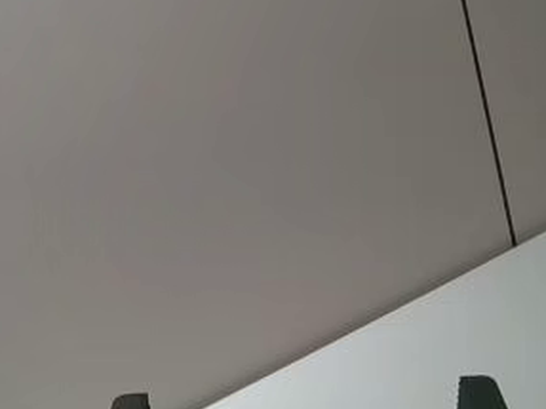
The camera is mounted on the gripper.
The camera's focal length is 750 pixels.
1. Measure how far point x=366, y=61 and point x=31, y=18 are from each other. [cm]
about 25.4 cm
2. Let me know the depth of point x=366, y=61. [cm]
about 58.5 cm
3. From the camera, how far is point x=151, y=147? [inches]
about 20.7 in
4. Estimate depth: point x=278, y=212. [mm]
about 581 mm
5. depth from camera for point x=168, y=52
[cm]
about 51.8 cm
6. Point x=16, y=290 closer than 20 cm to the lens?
no
